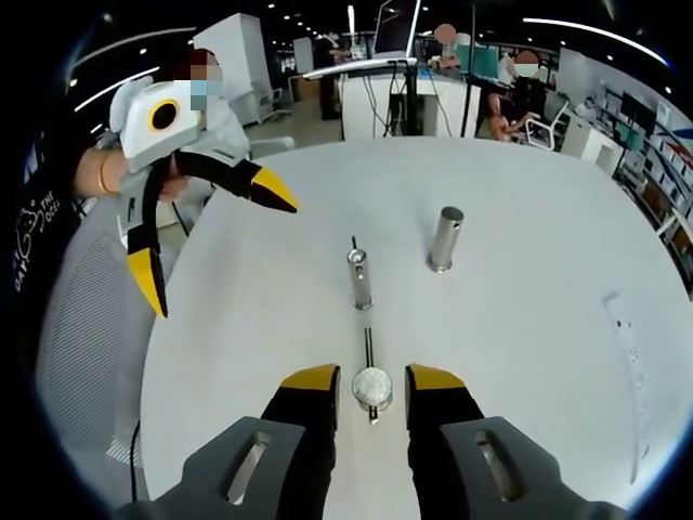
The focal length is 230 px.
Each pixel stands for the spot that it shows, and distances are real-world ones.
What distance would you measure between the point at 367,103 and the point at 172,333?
6.148 feet

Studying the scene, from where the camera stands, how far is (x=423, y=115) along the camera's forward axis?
1.740m

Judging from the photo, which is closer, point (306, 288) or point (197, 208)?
point (306, 288)

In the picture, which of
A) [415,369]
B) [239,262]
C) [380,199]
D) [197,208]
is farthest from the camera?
[197,208]

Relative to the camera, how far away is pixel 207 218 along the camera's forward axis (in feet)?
1.049

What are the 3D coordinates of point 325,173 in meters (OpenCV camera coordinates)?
(-0.059, -0.151, 0.356)

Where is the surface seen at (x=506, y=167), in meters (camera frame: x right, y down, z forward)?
(0.285, -0.192, 0.357)

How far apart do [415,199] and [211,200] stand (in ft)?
1.174

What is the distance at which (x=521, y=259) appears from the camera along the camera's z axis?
220 mm

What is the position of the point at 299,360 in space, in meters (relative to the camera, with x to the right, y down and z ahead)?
(-0.051, 0.079, 0.175)

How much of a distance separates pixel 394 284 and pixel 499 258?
0.411 feet

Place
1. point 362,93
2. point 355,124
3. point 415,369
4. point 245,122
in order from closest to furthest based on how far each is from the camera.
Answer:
point 415,369 → point 362,93 → point 355,124 → point 245,122

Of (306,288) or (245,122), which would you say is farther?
(245,122)

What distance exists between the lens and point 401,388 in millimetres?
155

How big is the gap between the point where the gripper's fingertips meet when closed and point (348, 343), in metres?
0.058

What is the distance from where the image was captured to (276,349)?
18.1 cm

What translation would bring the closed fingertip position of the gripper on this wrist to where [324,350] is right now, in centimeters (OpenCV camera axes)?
(-3.4, 0.8, 5.4)

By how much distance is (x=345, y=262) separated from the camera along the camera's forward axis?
235 millimetres

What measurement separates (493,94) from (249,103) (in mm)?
3632

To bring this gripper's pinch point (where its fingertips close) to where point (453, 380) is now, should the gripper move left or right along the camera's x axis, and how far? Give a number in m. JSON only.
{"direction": "right", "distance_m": 0.033}

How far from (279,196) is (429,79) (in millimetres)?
1958

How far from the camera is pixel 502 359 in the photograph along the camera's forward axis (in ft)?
0.516

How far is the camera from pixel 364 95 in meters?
1.427

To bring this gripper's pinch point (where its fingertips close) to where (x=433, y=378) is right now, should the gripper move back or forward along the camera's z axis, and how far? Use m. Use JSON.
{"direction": "back", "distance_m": 0.041}

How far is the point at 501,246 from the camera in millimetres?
234

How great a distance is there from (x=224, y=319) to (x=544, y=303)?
13.04 inches

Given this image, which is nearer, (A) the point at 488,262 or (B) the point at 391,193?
(A) the point at 488,262
